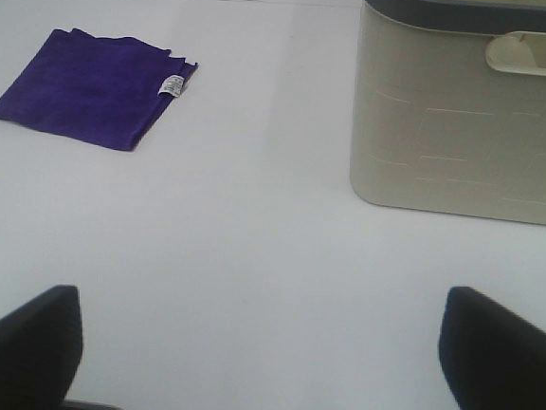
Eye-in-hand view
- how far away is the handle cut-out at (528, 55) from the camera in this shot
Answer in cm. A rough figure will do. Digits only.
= 32
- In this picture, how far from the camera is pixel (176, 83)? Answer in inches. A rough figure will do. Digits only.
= 22
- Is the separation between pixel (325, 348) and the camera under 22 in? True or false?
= true
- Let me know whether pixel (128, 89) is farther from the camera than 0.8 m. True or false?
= false
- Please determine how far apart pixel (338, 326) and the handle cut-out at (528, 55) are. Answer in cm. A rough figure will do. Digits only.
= 24
